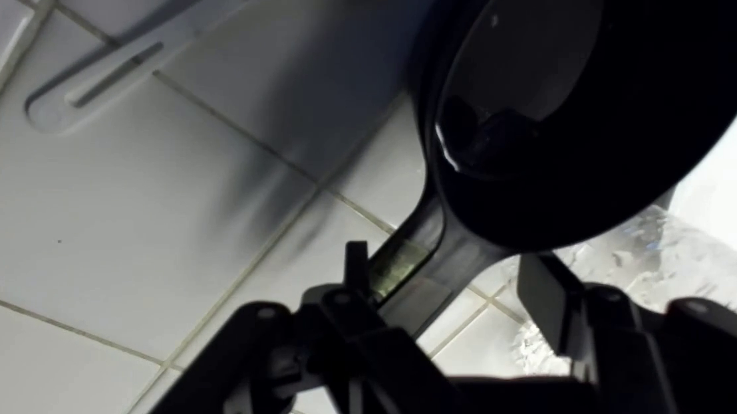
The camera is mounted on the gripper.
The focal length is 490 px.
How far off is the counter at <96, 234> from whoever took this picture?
0.180 m.
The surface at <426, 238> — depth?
0.153 m.
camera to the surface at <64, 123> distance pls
0.157 m.
